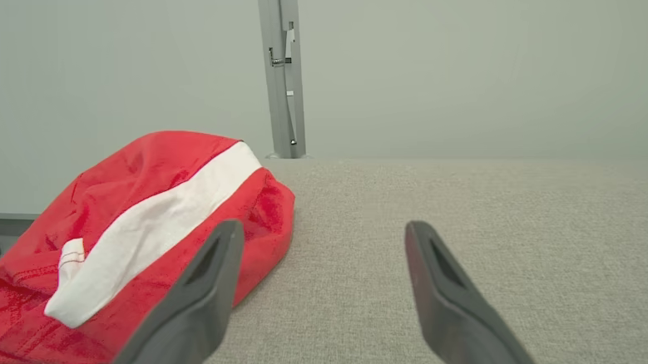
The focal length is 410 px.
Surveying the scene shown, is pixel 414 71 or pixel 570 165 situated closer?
pixel 570 165

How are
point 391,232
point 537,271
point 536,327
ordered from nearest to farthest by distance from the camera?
point 536,327 < point 537,271 < point 391,232

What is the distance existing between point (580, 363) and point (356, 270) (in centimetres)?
14.4

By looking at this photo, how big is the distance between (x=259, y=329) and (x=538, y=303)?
7.01 inches

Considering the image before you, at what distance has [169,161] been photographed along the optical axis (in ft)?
0.959

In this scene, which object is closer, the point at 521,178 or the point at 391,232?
the point at 391,232

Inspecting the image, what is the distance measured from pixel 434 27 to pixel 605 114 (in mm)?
337

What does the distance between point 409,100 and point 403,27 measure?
0.122 metres

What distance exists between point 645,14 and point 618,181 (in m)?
0.407

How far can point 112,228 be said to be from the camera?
0.226m

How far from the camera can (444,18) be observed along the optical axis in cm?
68.0

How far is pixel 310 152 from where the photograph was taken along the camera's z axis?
2.643 ft

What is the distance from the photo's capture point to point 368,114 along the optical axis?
2.497 ft

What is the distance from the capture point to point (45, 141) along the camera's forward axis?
2.732 feet

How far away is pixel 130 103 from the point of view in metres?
0.780

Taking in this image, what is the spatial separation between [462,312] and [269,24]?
2.307 ft

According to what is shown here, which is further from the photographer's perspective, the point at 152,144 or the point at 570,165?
the point at 570,165

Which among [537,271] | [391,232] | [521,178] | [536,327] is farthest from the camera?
[521,178]

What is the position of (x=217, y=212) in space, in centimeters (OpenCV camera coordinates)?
(-6.9, 2.0, 26.2)

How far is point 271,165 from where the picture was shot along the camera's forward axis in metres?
0.496

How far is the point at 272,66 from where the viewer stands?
0.735 metres

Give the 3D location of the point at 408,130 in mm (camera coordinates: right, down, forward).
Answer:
(156, -93, 768)

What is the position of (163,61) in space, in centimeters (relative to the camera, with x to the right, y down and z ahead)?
(-29.1, -21.9, 74.1)
